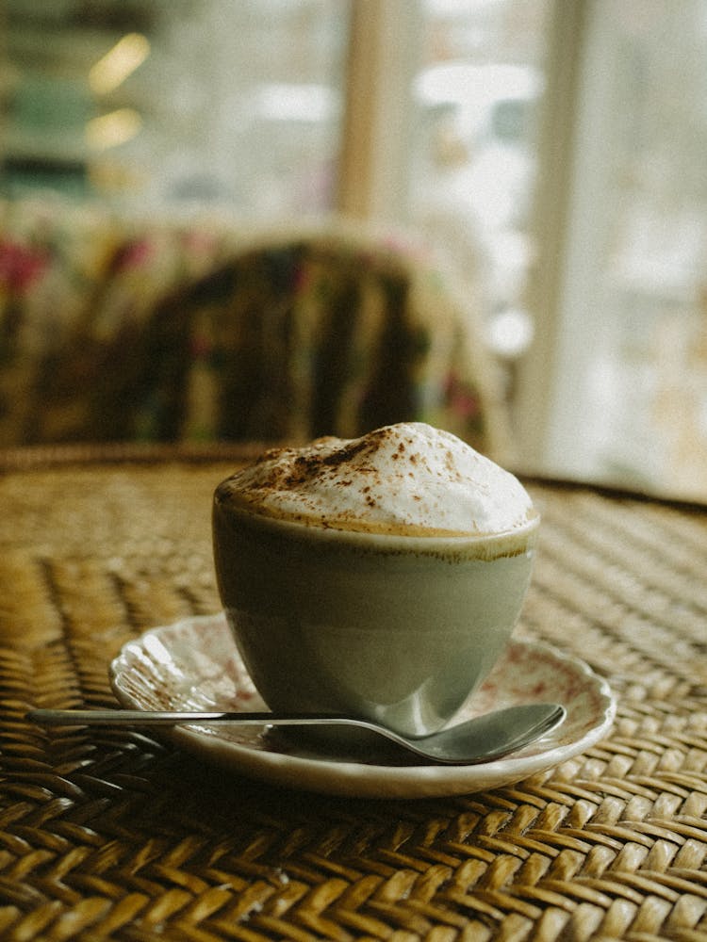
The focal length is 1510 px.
measured distance the milk foam @ <385, 484> to the cup rim @ <392, 540>:
2.0 centimetres.
the cup rim @ <392, 540> camera range:
40.7 centimetres.
camera depth of the ceramic cup @ <369, 615>:
41.5 centimetres.
the spot at <134, 767> depth estimate:
42.6 centimetres.
est. distance the metal spoon @ <434, 745> to the ceramic cup @ <369, 615>:
5.1 centimetres.
the milk foam @ <385, 484> depth estimate:
42.0 centimetres.
true distance the spoon handle @ <170, 718> to the spot at <490, 498>:
10.9 centimetres.
3D dist the spot at <36, 693> to the spot at <516, 540>:
16.4 centimetres.
